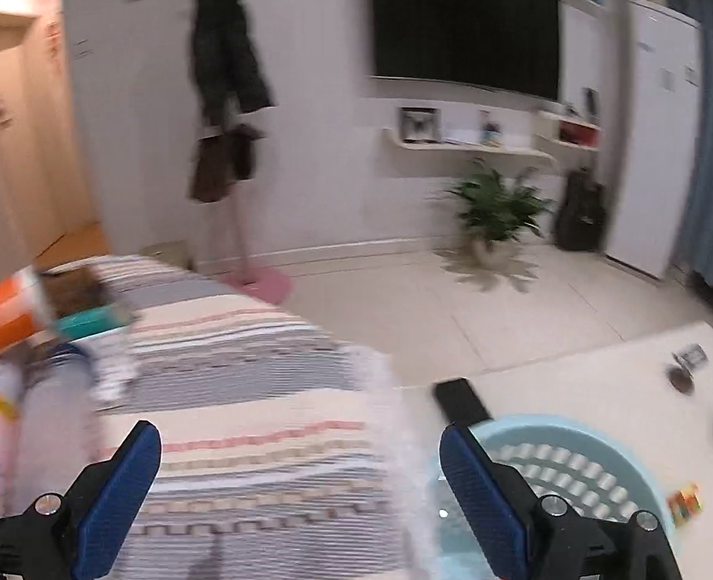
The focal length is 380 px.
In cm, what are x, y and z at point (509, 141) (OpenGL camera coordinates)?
(83.7, 80.0, -179.1)

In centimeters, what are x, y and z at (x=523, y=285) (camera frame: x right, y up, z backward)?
(83.5, 4.0, -174.4)

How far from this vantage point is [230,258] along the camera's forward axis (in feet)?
5.872

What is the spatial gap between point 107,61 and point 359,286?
1.558 metres

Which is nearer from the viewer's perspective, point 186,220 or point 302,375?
point 302,375

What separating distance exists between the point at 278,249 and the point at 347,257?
1.168ft

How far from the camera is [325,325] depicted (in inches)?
57.92

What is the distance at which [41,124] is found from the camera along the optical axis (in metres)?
2.033

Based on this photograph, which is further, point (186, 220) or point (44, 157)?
point (44, 157)

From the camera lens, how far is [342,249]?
1.900 meters

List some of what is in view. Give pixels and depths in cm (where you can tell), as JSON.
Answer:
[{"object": "light blue basket", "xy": [604, 469], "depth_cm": 27.0}, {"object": "low white table", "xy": [640, 372]}]

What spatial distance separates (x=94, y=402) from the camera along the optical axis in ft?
0.702

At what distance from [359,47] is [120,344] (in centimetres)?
162.2

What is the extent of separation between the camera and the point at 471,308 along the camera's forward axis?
1.569 meters

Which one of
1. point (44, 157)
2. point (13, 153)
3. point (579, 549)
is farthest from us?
point (44, 157)

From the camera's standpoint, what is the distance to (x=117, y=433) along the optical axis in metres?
0.196

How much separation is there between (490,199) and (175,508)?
171.3cm

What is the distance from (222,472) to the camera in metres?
0.185
